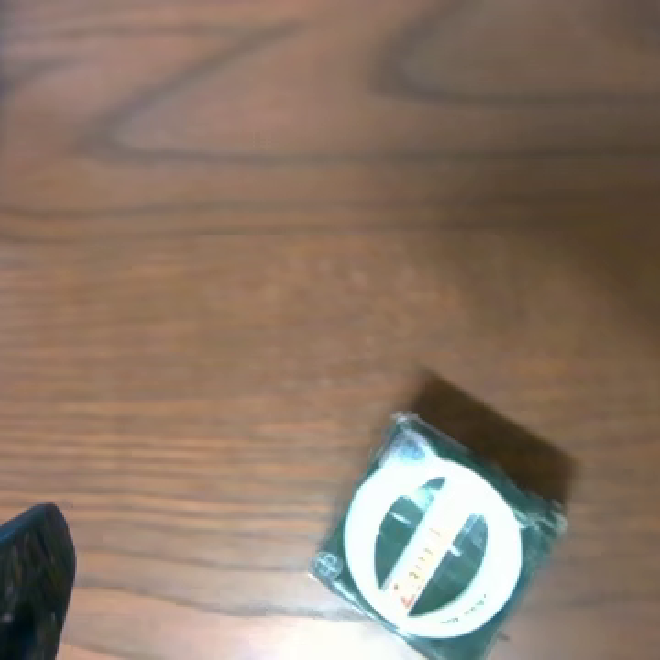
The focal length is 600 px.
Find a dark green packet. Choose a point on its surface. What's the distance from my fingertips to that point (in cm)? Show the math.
Where the fingertips would meet: at (359, 546), depth: about 9.5 cm
Dark green packet: at (450, 576), depth: about 18.7 cm
Forward = object depth - fingertip depth = 18.7 - 9.5 = 9.2 cm
Right of the fingertips: about 2.8 cm
Down from the fingertips: about 4.4 cm
Straight-line distance = sqrt(forward^2 + right^2 + down^2) = sqrt(9.2^2 + 2.8^2 + 4.4^2) = 10.6 cm
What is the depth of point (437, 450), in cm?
19.3
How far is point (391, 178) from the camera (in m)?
0.234
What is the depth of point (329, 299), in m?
0.234
